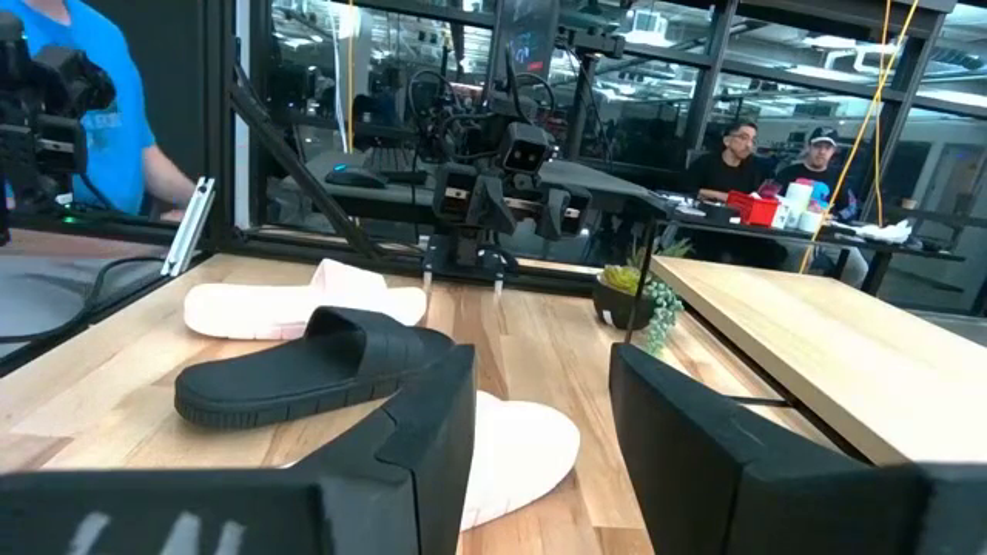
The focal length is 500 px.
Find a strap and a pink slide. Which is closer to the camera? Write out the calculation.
Strap: pixel (389, 352), depth: about 42.4 cm
Pink slide: pixel (232, 310), depth: about 49.9 cm
Compare the depths: 42.4 < 49.9
Answer: strap
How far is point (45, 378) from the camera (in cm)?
38.6
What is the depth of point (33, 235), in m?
0.664
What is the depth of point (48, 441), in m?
0.324
